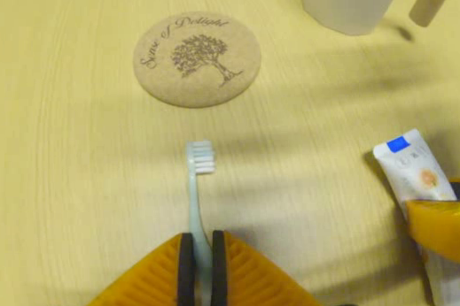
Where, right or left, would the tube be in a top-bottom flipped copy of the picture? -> Right
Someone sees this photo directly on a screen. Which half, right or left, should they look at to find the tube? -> Right
